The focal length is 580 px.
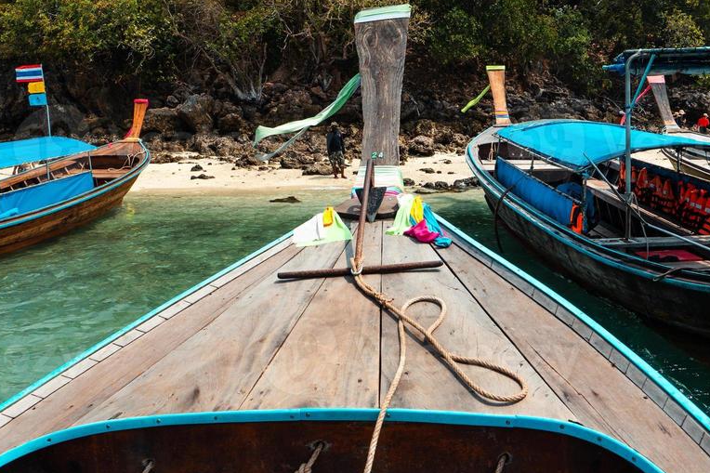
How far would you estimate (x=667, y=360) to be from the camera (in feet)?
23.6

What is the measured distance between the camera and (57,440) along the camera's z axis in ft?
8.87

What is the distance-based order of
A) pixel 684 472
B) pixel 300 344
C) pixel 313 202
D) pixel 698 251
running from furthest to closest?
pixel 313 202, pixel 698 251, pixel 300 344, pixel 684 472

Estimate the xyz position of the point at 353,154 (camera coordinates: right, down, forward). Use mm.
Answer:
(-34, -3267, 22623)

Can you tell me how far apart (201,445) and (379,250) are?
259cm

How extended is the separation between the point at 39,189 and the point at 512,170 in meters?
10.1

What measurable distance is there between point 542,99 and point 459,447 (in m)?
27.4

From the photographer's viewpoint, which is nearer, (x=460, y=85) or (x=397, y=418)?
(x=397, y=418)

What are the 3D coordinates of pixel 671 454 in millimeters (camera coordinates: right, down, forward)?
(1303, 883, 2492)

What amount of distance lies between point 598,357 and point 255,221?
11944 mm

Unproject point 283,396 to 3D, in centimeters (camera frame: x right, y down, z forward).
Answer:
(-34, 75, 289)

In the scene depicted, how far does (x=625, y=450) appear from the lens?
96.8 inches

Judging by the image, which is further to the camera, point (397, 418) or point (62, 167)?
point (62, 167)

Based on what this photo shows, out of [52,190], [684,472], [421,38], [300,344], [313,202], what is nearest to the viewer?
[684,472]

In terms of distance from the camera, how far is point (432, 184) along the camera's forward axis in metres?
18.2

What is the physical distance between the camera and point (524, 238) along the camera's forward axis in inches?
444

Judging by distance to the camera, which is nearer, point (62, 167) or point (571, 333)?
point (571, 333)

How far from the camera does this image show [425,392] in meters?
2.87

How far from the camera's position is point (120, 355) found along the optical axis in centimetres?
359

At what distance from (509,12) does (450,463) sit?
2536 cm

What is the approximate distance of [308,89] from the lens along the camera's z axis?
1033 inches

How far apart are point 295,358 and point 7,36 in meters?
28.9

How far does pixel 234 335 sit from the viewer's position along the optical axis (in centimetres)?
370
